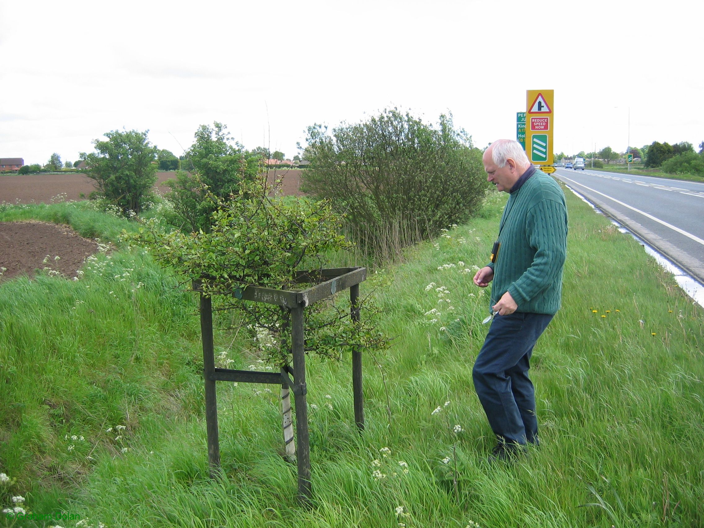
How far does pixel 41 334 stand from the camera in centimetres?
655

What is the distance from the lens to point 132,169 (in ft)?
65.2

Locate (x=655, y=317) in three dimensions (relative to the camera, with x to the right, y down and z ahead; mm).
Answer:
(2790, 494, 4918)

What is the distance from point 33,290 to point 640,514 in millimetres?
8118

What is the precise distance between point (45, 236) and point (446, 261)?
35.6ft

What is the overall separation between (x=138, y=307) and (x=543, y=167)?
731 centimetres

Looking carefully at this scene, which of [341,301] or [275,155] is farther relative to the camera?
[341,301]

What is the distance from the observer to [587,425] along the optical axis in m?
3.05

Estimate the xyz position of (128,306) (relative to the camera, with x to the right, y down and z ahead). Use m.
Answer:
(-3.19, 0.60, 7.64)

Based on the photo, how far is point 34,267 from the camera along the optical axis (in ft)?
32.0

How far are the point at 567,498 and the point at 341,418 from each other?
5.28ft

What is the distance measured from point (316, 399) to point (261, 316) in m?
1.14

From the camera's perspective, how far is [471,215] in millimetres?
14469

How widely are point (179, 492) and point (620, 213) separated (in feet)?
56.7

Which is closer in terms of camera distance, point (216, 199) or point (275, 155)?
point (216, 199)

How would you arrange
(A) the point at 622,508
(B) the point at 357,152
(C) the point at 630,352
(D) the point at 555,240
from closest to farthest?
(A) the point at 622,508 < (D) the point at 555,240 < (C) the point at 630,352 < (B) the point at 357,152

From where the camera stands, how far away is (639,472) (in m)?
2.52

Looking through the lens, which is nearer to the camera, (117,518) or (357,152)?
(117,518)

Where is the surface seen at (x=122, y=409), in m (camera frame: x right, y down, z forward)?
(-2.47, 1.56, 5.75)

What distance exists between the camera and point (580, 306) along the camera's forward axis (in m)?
5.47

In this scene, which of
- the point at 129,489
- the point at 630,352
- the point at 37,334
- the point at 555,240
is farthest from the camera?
the point at 37,334

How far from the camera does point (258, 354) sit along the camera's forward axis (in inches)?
253

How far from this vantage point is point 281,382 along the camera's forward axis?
9.50 ft
